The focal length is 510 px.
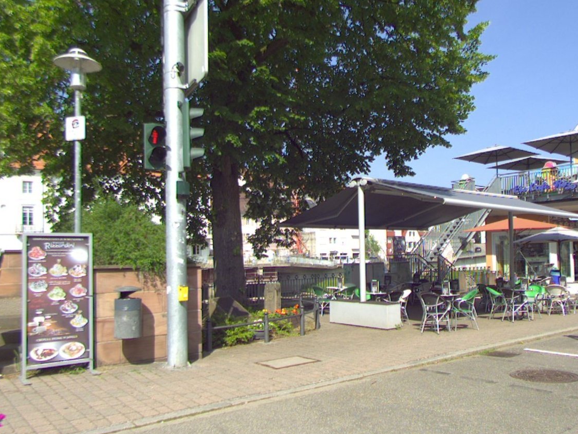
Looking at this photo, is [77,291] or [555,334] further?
[555,334]

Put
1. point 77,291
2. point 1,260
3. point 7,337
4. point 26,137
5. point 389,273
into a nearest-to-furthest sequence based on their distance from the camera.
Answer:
point 1,260
point 77,291
point 7,337
point 26,137
point 389,273

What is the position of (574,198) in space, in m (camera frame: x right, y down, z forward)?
(11.13, -0.68, 19.51)

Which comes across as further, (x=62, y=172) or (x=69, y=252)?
(x=62, y=172)

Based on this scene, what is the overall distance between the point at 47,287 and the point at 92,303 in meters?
0.57

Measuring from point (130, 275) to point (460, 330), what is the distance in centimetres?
669

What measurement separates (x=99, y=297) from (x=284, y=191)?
11.1 metres

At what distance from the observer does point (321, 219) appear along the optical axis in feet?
49.1

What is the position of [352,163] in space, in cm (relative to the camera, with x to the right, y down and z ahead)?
(189, -153, 1518)

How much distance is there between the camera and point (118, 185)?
13.0 m

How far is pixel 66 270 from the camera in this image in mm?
6672

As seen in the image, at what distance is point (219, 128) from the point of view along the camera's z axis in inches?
428

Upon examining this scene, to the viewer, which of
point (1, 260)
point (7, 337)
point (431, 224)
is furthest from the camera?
point (431, 224)

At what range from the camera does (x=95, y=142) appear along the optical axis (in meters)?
11.4

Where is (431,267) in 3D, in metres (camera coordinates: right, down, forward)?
(5.79, 1.95, 20.47)

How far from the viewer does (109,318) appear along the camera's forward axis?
6947 mm

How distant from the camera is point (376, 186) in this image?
40.6 ft

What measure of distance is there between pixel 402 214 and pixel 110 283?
1085cm

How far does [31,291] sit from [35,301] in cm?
12

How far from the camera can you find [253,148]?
11893 millimetres

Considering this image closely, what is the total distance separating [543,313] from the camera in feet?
44.9

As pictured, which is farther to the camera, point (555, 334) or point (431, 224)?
point (431, 224)

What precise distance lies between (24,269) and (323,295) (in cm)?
958
